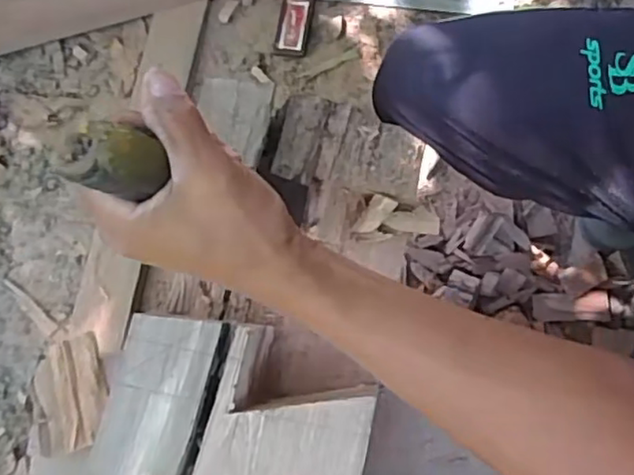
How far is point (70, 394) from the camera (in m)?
0.545
